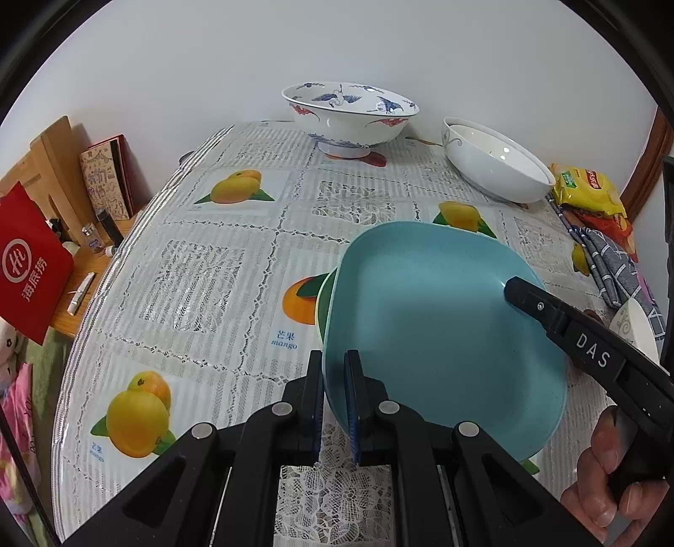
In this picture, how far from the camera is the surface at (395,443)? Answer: 2.5 inches
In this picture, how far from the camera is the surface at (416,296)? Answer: 6.2 inches
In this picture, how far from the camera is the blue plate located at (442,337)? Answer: 5.9 inches
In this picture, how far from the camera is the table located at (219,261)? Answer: 7.7 inches
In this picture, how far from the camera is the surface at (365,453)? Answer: 2.5 inches
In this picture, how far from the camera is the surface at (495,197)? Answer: 11.5 inches
